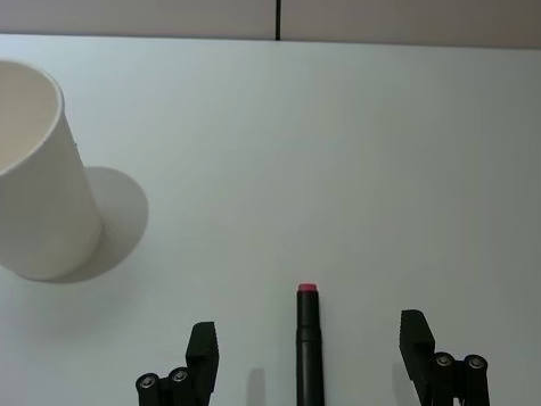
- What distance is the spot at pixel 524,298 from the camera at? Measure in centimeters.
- About 31.2 centimeters.
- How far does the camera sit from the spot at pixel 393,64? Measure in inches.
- I'd estimate 16.5 inches.
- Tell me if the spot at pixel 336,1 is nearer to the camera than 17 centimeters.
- nope
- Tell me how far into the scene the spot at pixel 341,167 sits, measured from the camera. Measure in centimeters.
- I'd say 36.6 centimeters.
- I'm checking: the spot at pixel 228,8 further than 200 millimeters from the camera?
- yep
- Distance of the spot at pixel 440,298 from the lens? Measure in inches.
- 12.2 inches, roughly.
